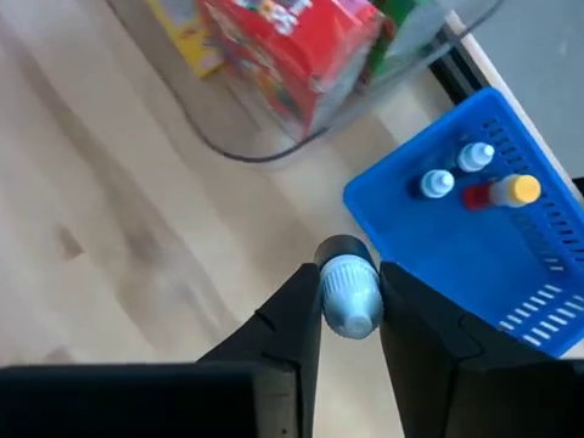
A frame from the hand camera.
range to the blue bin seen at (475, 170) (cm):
25.0
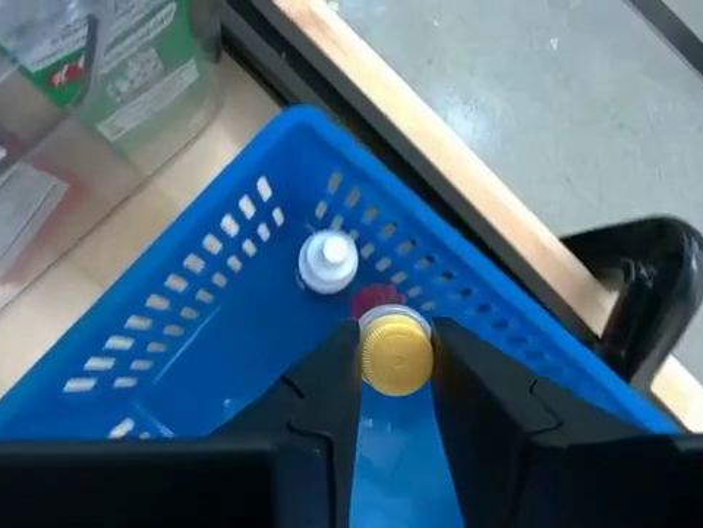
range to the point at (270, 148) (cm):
11.9
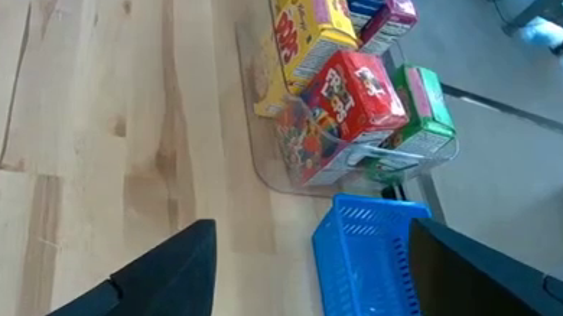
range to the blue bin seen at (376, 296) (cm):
43.7
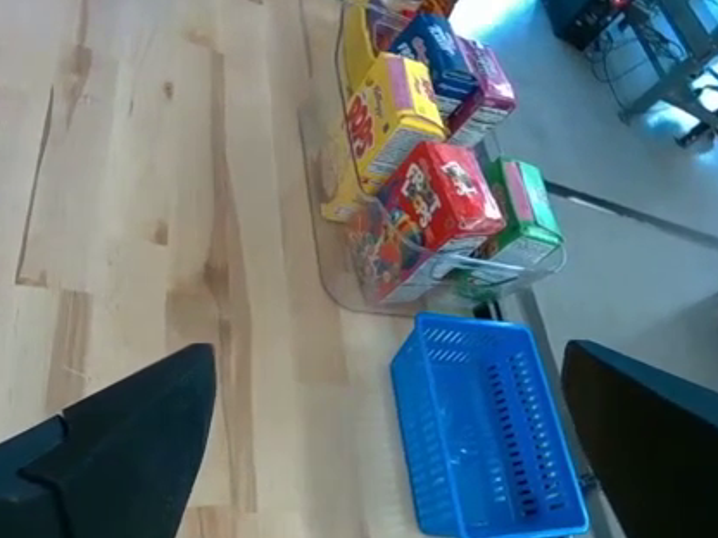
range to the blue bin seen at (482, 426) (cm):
44.8
